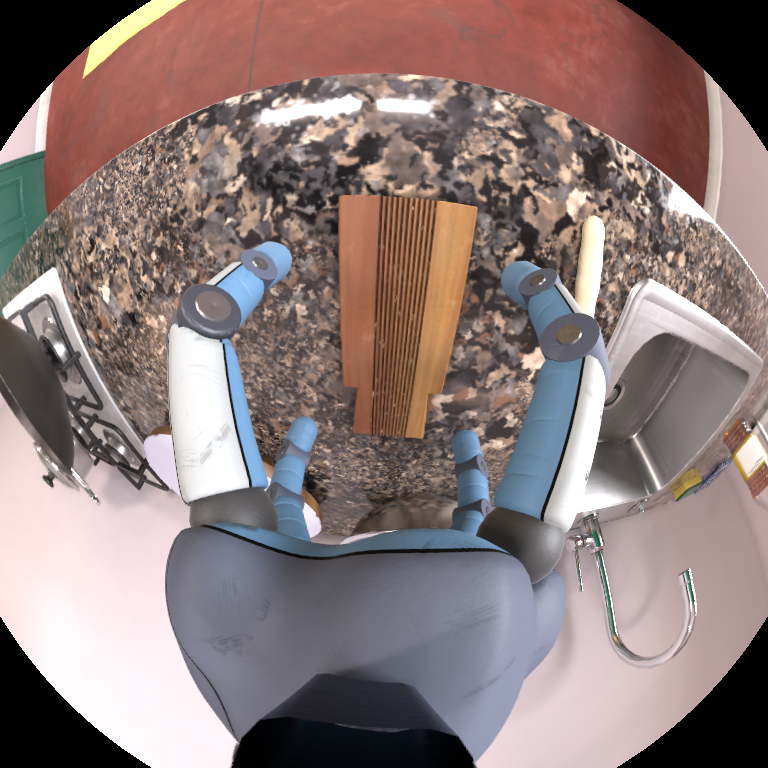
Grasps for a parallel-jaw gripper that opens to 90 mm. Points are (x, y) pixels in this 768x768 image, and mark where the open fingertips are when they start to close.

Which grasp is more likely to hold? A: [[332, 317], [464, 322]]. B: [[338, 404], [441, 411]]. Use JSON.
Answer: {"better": "A", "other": "off_balance"}

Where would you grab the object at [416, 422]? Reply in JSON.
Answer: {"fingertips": [[332, 334], [459, 344]]}

